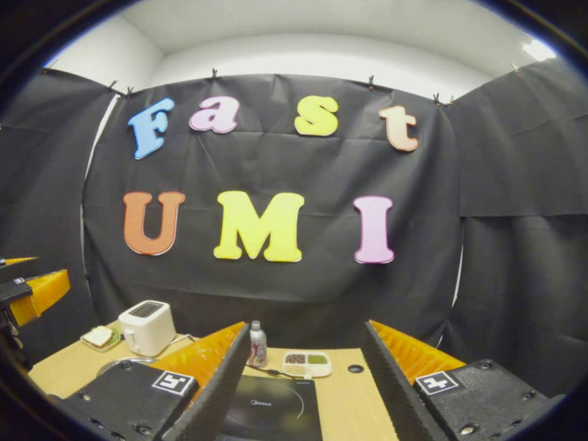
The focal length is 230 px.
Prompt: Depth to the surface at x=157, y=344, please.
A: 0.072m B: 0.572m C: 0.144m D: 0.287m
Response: B

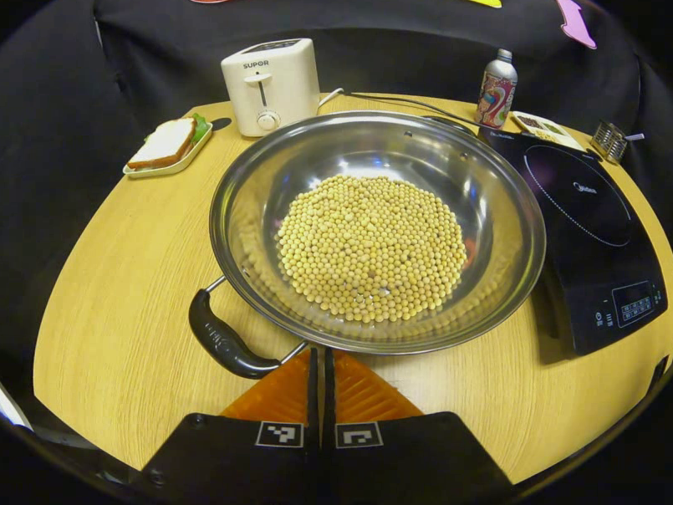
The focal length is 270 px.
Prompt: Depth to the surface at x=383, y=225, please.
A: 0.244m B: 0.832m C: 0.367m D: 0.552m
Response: A

